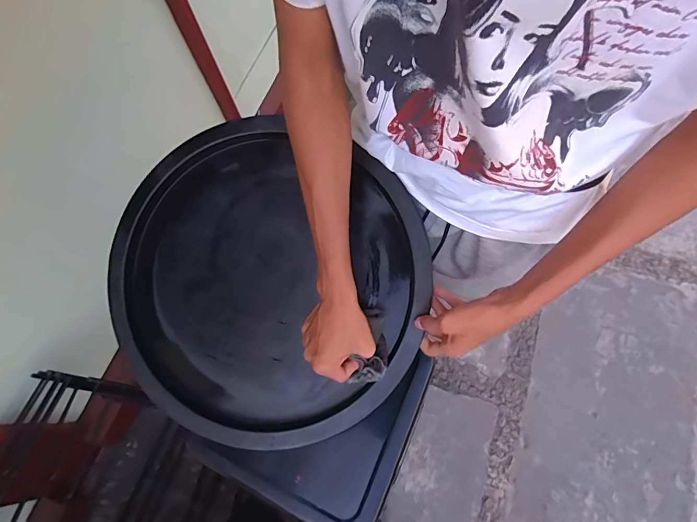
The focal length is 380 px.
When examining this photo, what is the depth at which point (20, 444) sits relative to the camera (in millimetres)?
885

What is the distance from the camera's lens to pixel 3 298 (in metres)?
0.88

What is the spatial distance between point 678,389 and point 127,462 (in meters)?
1.80

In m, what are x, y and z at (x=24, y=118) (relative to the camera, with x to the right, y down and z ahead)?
(-0.659, -0.291, 0.767)

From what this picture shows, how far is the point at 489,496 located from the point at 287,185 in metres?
1.11

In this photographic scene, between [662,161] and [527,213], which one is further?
[527,213]

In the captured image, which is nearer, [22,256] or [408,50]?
[408,50]

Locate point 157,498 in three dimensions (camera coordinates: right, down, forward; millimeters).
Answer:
(-591, 733, 1164)

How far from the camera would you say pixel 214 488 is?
1.18m

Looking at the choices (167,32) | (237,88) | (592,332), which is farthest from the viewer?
(237,88)

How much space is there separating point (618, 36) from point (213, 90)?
4.064 ft

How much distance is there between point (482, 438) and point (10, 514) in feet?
4.05

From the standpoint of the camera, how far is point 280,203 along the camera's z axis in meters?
0.56

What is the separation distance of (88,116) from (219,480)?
3.606 feet

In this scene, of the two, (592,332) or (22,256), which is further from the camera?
(592,332)

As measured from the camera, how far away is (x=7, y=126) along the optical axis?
29.35 inches

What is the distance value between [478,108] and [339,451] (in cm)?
45.6

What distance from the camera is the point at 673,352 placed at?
1.25 metres

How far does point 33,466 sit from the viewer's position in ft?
2.94

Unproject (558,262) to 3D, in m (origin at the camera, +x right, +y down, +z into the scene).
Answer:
(0.218, 0.002, 0.392)

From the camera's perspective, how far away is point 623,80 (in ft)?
0.90

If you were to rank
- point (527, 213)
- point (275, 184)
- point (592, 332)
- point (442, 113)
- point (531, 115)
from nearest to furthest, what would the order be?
point (531, 115) → point (442, 113) → point (527, 213) → point (275, 184) → point (592, 332)

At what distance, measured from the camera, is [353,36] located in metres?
0.30
